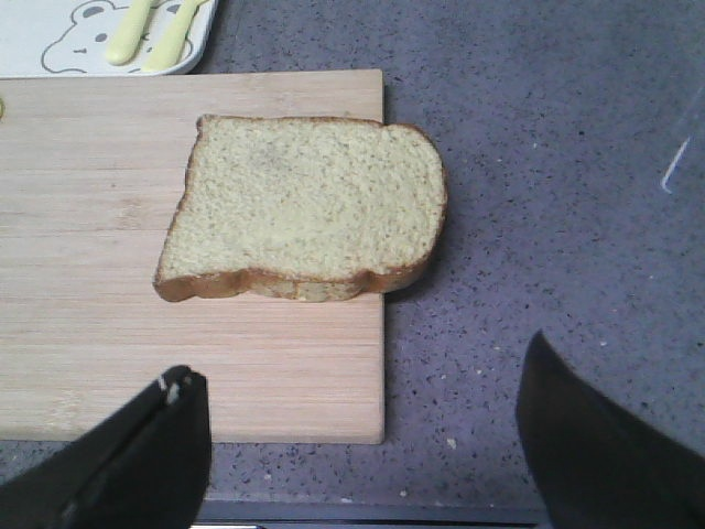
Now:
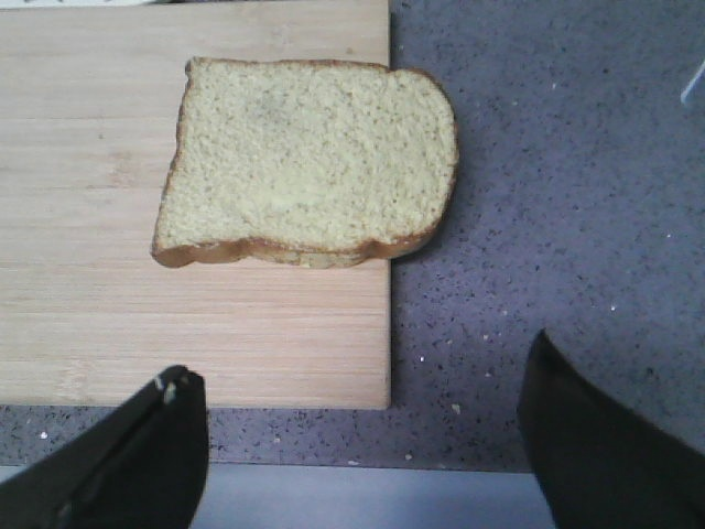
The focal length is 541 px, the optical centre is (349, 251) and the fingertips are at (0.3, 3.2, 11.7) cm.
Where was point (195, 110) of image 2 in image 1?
[203, 159]
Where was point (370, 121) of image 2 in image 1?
[365, 168]
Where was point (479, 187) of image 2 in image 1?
[468, 233]
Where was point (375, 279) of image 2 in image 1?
[369, 312]
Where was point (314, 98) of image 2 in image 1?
[313, 148]
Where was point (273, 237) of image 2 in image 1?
[272, 268]
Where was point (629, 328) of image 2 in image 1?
[620, 364]
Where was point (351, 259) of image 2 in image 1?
[346, 290]
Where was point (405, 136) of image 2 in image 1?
[398, 180]
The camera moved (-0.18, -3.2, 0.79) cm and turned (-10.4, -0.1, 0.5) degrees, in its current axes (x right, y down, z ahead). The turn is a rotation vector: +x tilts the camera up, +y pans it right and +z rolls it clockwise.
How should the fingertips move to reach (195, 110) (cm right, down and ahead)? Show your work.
Same point in image 1: (203, 159)
Lens distortion: small
With the camera's turn undone = (203, 159) rotated by (10.4, 0.1, -0.5) degrees = (196, 55)
Parallax in y = 55 - 110 = -55 px
Pixels from centre = 55 - 251 = -196 px
Depth = (focal length * move down - pixels from centre * move ahead) / parallax = (541 * (-3.2) - (-196) * 0.79) / (-55) = (-1731.2 - (-154.84)) / (-55) = -1576.36 / (-55) = 28.7 cm
Right of the camera = (x - centre x) * depth / focal length = (195 - 349) * 28.7 / 541 = -8.2 cm
Down from the camera = (y - centre y) * depth / focal length = (110 - 251) * 28.7 / 541 = -7.5 cm
Offset = (right, down, depth) - fingertips = (-8.2, -7.5, 28.7) - (0.3, 3.2, 11.7) = (-8.5, -10.7, 17.0) cm
If I closed now, would that point be between the fingertips? no
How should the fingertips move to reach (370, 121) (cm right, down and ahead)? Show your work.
Same point in image 1: (365, 168)
Lens distortion: small
With the camera's turn undone = (365, 168) rotated by (10.4, 0.1, -0.5) degrees = (366, 63)
Parallax in y = 63 - 121 = -58 px
Pixels from centre = 63 - 251 = -188 px
Depth = (focal length * move down - pixels from centre * move ahead) / parallax = (541 * (-3.2) - (-188) * 0.79) / (-58) = (-1731.2 - (-148.52)) / (-58) = -1582.68 / (-58) = 27.3 cm
Right of the camera = (x - centre x) * depth / focal length = (370 - 349) * 27.3 / 541 = 1.1 cm
Down from the camera = (y - centre y) * depth / focal length = (121 - 251) * 27.3 / 541 = -6.6 cm
Offset = (right, down, depth) - fingertips = (1.1, -6.6, 27.3) - (0.3, 3.2, 11.7) = (0.8, -9.8, 15.6) cm
If I closed now, would that point be between the fingertips? no
